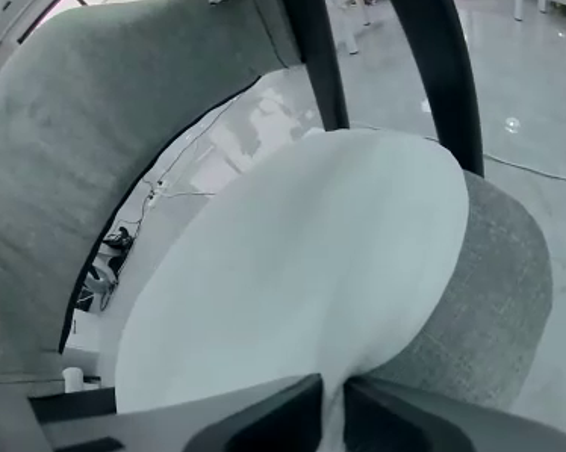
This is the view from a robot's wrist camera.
### Depth of the point at (507, 151) from the viewer (meters)? Digits only.
0.50

### Compute the depth of the point at (170, 224) in camera coordinates. [meters] Digits only.
1.33

### Which is nearer to the camera, would you say: the point at (418, 86) or the point at (167, 173)?
point at (418, 86)

### How distant is the point at (167, 173) from the point at (507, 151) (meters)? Digits only.
2.04

### What's the depth to the point at (203, 200) (meters)? Digits only.
1.24

### The point at (297, 100) and the point at (133, 232): which is further from the camera?
point at (133, 232)

